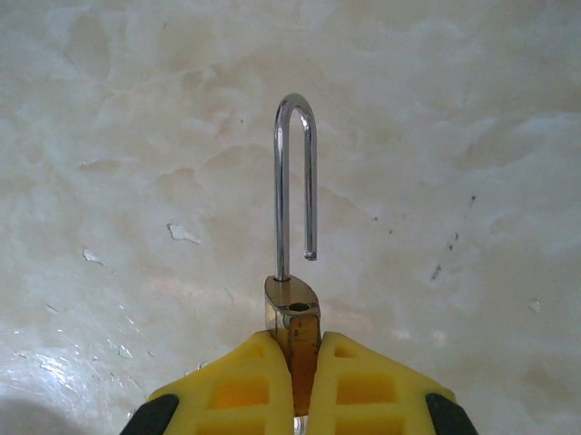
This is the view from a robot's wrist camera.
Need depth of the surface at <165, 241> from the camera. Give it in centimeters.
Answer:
16.7 cm.
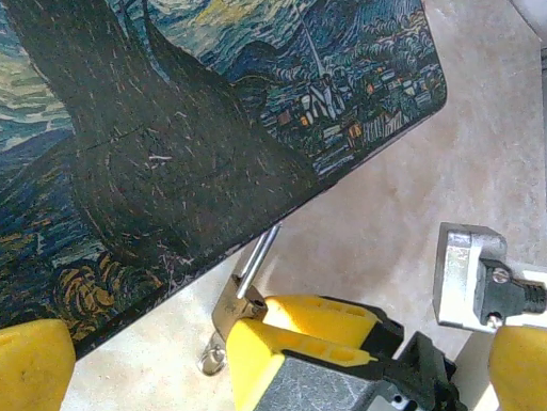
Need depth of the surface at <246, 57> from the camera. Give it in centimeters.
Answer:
14.3 cm.
